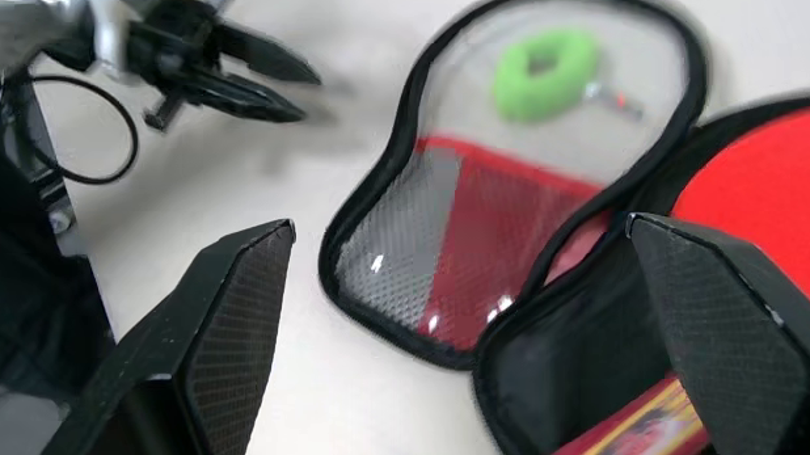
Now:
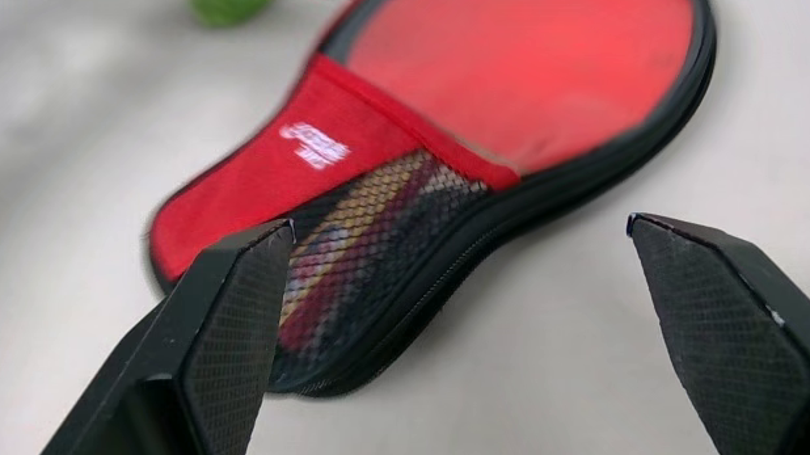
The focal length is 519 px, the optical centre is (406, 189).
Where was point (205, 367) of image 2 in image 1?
on the gripper
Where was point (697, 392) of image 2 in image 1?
on the gripper
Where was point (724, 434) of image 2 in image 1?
on the gripper
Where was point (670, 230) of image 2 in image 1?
on the gripper
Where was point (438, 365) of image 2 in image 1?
out of view
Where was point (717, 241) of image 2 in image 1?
on the gripper
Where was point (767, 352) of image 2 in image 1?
on the gripper
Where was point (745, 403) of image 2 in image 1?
on the gripper
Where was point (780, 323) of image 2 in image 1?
on the gripper
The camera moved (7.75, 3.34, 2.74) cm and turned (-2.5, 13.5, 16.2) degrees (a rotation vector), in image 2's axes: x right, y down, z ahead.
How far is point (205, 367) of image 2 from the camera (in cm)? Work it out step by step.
Match in image 1: it moves with the camera, so can't triangulate
Depth by eye ≈ 6.4 cm
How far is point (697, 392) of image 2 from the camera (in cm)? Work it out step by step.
Match in image 1: it moves with the camera, so can't triangulate
Depth by eye ≈ 8.2 cm
